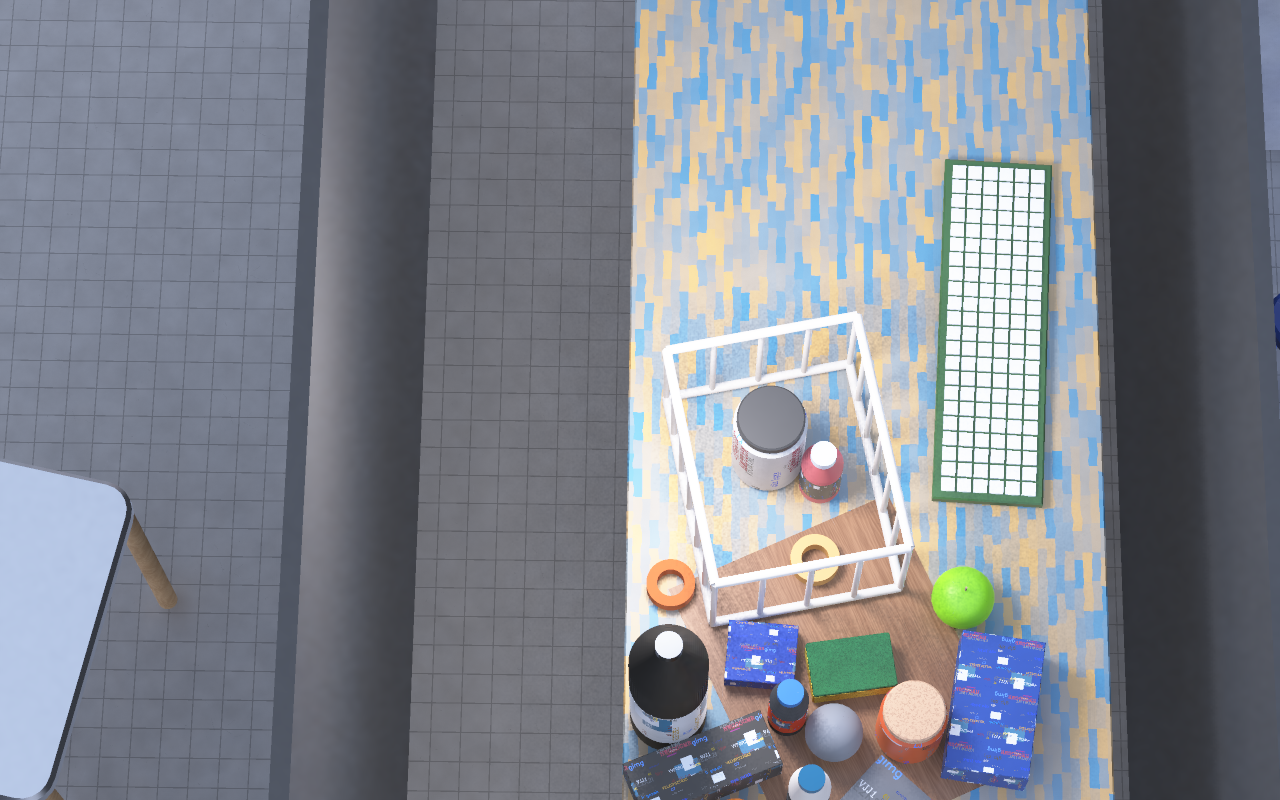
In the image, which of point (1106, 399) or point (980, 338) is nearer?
point (980, 338)

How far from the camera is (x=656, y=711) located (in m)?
3.58

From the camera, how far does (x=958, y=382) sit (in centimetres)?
388.1

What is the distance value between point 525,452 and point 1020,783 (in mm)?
1289

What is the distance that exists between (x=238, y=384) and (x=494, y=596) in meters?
0.50

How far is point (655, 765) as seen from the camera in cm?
369.1

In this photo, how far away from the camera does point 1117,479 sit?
15.643ft

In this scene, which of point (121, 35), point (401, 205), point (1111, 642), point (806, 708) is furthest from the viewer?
point (121, 35)

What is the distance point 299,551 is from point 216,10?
193.9 centimetres

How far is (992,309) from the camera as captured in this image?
12.830 ft

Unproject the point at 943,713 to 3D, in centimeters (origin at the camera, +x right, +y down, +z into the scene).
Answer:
(34.0, 35.1, 365.9)

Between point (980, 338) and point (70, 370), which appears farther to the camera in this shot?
point (70, 370)

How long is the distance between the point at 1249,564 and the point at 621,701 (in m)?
1.24

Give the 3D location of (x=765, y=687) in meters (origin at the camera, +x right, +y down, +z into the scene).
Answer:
(0.145, 0.332, 3.769)

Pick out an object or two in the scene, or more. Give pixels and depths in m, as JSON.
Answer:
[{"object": "box", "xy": [993, 710], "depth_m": 3.704}]

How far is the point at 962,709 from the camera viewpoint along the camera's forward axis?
3.71 metres

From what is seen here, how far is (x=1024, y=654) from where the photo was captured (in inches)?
146.67

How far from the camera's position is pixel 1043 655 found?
3725 mm
